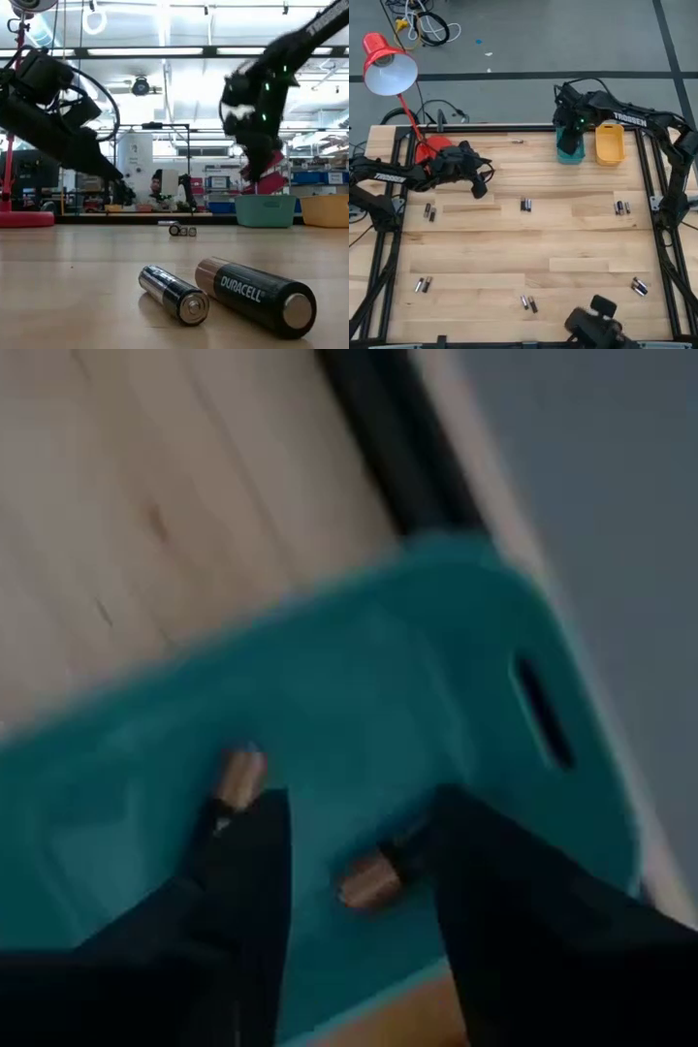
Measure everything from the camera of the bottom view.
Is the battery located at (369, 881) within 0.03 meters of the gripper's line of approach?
No
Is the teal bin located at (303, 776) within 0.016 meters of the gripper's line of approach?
No
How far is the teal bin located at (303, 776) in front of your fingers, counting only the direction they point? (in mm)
81
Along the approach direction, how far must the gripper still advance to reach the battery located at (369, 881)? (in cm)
6.8
